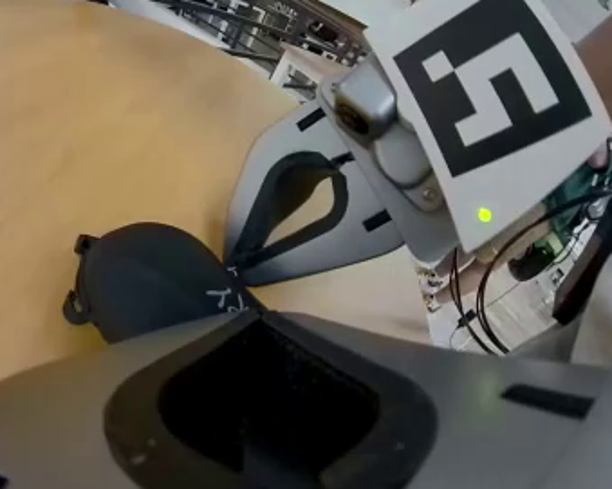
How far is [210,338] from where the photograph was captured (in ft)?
0.283

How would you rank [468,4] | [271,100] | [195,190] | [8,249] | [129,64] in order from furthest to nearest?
[271,100], [129,64], [195,190], [8,249], [468,4]

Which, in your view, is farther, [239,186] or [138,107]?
[138,107]

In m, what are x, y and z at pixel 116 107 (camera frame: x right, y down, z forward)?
(-0.201, -0.142, 0.220)

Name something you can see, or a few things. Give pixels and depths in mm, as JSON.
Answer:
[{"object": "case", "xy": [141, 276], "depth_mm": 111}]

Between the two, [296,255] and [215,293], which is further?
[296,255]

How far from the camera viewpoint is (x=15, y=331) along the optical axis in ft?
0.302

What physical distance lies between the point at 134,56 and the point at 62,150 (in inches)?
10.59

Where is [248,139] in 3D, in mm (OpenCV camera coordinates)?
(-72, -134, 326)

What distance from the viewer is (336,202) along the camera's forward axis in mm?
148

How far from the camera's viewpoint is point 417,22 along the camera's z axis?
0.262ft

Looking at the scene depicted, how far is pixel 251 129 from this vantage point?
34.8cm

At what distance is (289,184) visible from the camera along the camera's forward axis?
6.73 inches

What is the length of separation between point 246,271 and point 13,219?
0.156 meters

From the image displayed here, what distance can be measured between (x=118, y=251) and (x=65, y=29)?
47.0cm

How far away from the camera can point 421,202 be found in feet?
0.399

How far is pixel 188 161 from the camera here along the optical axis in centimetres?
23.9
